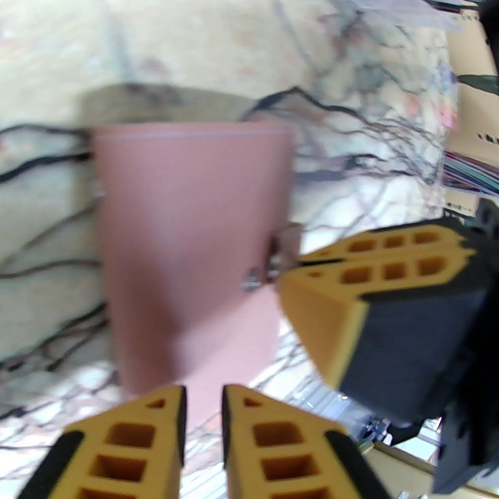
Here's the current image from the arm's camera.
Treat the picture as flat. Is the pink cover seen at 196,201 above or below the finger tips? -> above
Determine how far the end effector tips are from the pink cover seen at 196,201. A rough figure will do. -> roughly 5 cm
